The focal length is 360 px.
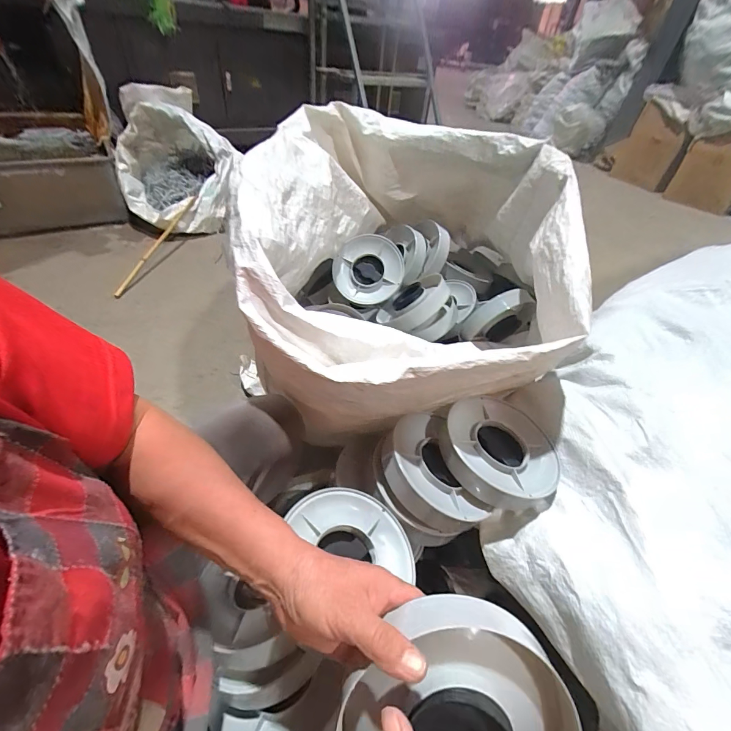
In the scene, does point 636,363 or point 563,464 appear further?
point 636,363

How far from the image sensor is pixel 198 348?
3.808 ft

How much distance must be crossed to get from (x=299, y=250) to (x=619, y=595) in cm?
55.6

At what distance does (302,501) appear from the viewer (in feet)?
1.334

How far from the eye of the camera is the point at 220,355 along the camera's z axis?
1.134 meters

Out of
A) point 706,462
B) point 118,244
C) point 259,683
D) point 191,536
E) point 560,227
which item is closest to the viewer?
point 191,536

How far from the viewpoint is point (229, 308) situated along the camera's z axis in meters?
1.278

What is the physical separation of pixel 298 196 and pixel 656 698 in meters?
0.709

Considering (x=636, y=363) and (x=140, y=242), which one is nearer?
(x=636, y=363)

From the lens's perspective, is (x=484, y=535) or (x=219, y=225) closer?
(x=484, y=535)

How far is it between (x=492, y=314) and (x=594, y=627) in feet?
1.601

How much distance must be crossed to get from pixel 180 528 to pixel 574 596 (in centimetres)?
38.3

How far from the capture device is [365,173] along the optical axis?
3.080ft

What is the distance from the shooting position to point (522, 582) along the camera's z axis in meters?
0.407

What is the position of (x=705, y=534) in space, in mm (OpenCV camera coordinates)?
(369, 183, 387)

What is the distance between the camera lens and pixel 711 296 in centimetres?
62.7

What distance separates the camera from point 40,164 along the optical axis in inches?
60.80

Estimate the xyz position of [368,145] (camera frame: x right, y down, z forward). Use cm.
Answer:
(0.8, -52.1, 84.5)

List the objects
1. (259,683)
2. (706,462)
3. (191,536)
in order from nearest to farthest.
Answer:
(191,536), (259,683), (706,462)

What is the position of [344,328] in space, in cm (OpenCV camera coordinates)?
(-2.6, -4.6, 44.0)

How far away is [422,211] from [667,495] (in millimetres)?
802

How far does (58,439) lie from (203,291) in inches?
49.85

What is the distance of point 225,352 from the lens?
114.4 cm
